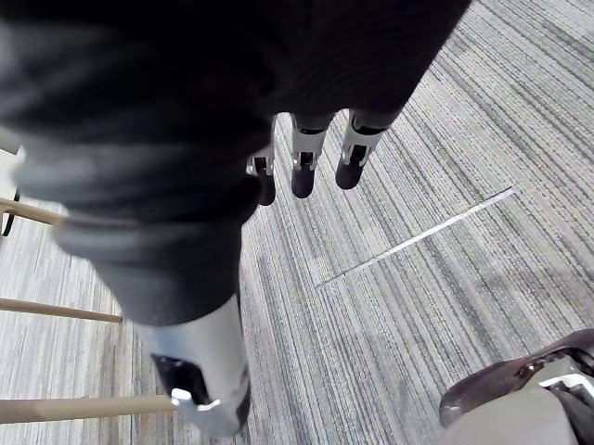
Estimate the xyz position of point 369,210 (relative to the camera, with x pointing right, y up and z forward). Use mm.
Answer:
(141, 37, 493)

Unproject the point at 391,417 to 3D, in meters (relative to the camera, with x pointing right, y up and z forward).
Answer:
(0.139, -0.255, 0.382)

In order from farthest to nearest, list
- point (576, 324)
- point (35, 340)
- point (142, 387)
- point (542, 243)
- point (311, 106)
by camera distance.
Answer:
point (35, 340)
point (142, 387)
point (542, 243)
point (576, 324)
point (311, 106)

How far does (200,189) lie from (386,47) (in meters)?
0.053

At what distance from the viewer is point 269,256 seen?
60.2cm

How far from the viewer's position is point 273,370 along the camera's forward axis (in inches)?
20.21

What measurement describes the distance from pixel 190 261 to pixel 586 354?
391 mm

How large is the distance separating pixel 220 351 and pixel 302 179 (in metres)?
0.130

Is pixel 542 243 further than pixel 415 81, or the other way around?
pixel 542 243

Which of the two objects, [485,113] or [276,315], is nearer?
[485,113]

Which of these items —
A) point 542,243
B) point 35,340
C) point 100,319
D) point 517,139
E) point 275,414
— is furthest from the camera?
point 35,340

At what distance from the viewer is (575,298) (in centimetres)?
30.9

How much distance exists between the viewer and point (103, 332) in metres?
0.955

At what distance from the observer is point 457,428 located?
20.4 cm

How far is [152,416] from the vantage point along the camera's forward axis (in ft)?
2.211

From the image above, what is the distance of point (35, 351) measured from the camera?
1.293 metres

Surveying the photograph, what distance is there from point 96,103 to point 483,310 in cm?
43.8

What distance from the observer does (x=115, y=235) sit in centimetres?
4.6

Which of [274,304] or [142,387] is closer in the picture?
[274,304]

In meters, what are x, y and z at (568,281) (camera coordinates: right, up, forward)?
(0.320, -0.057, 0.318)

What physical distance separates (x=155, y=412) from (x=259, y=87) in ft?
1.849

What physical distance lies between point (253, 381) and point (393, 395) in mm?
265

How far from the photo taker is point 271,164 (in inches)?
5.96
